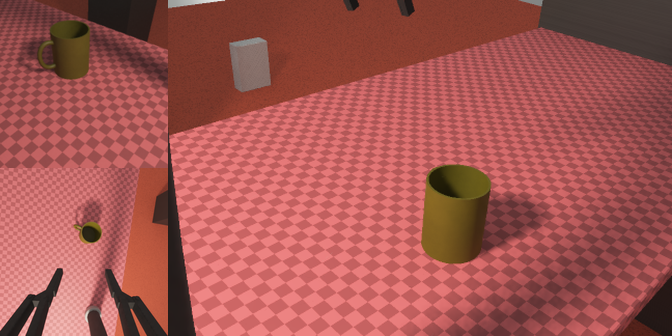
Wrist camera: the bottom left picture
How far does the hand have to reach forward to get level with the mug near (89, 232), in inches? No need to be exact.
~13 inches

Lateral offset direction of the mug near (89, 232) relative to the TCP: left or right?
right

